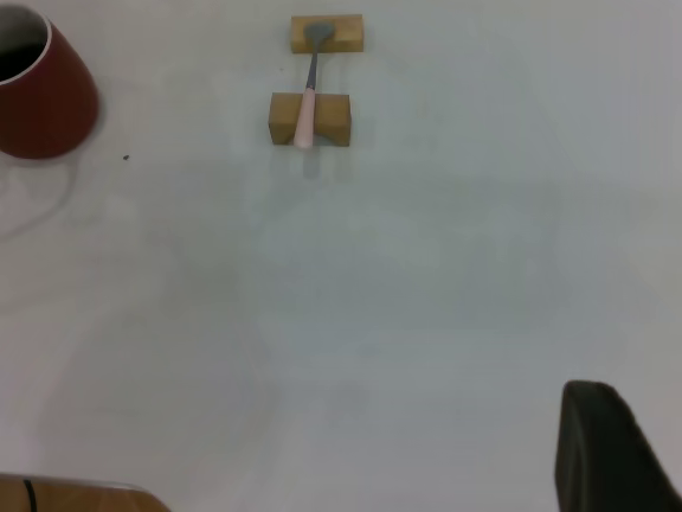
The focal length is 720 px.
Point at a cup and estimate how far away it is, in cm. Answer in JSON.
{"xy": [42, 90], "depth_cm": 51.9}
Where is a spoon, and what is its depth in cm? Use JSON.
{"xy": [309, 90], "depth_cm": 55.3}
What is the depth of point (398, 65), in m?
0.61
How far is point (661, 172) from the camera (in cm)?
55.7
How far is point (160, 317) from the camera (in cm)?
49.6
